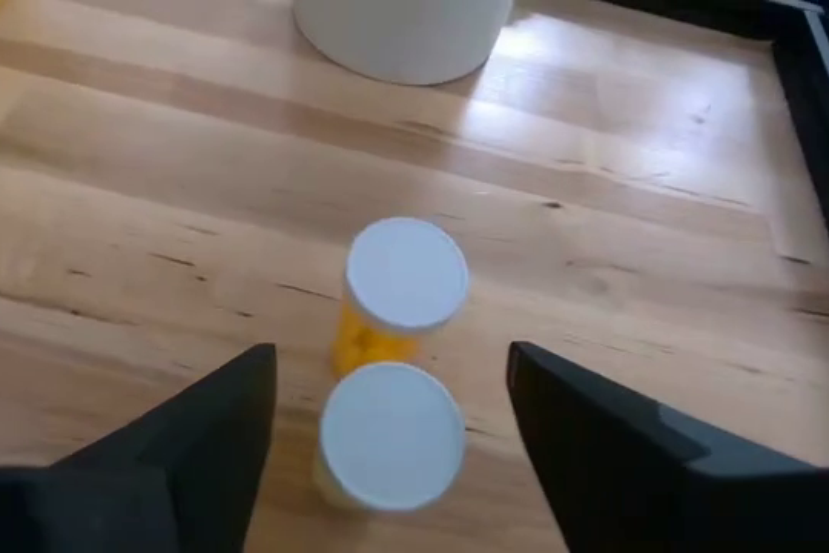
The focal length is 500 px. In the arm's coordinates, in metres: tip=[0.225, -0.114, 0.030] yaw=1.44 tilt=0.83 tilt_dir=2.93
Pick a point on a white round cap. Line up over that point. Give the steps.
White round cap: pixel (392, 432)
Going straight down, the gripper lands at: (404, 363)
Error right in the picture ≈ -0.006 m
Error up in the picture ≈ -0.017 m
Picture right, in the arm's axes = (cos(yaw), sin(yaw)) = (cos(1.44), sin(1.44)) = (0.130, 0.991)
Picture up, in the arm's axes = (-sin(yaw), cos(yaw)) = (-0.991, 0.130)
Move = error right · picture right + error up · picture up = -0.006 · (0.130, 0.991) + (-0.017) · (-0.991, 0.130) = (0.016, -0.008) m
New position = tip + move = (0.225, -0.114) + (0.016, -0.008) = (0.241, -0.122) m
Distance to move = √(0.016² + (-0.008)²) = 0.018 m
Lined up before moving (within 0.02 m)? 0.018 < 0.02, so yes
